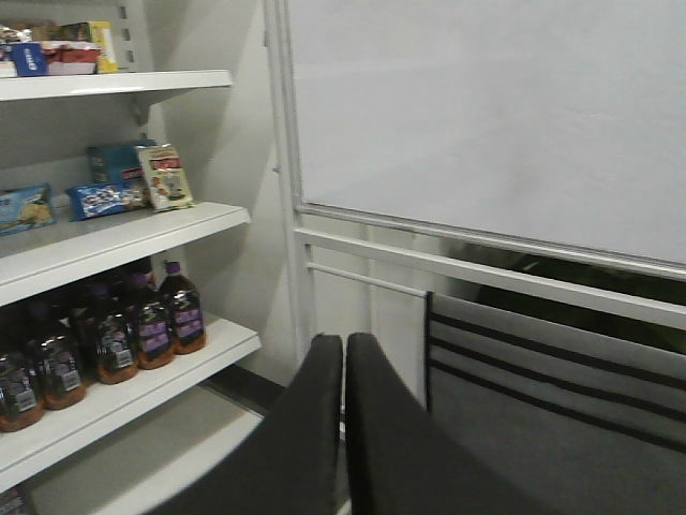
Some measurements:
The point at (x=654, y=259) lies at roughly 0.560 m from the camera.
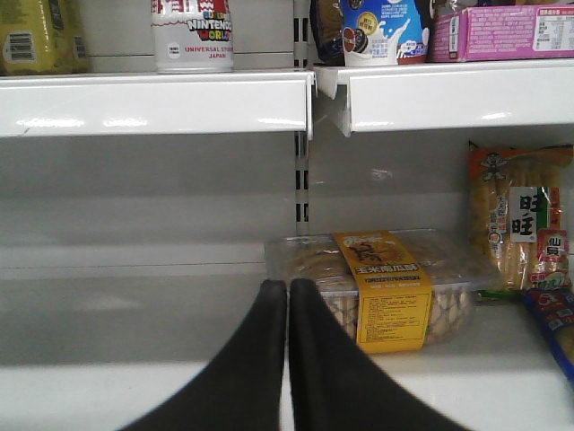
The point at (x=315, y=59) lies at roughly 0.555 m from the camera.
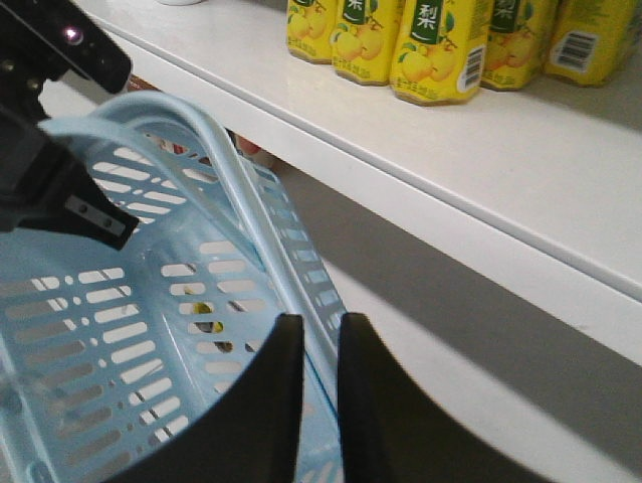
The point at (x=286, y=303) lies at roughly 0.167 m from the camera.
